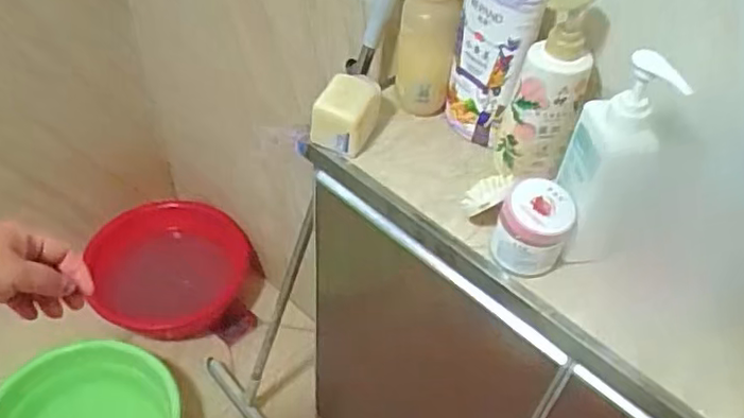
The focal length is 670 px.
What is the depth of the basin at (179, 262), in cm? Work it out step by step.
Endpoints: (85, 263), (255, 263)
Physical size: about 40.5 cm
Size in pixels = 255 - 85 = 170 px
Distance from the camera = focal length * physical size / size in pixels = 670 * 40.5 / 170 = 159.6 cm
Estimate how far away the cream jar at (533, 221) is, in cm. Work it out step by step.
Endpoints: (551, 180), (515, 275)
Physical size: about 10.2 cm
Size in pixels = sqrt((551 - 515)^2 + (275 - 180)^2) = 102 px
Distance from the camera = focal length * physical size / size in pixels = 670 * 10.2 / 102 = 67.0 cm
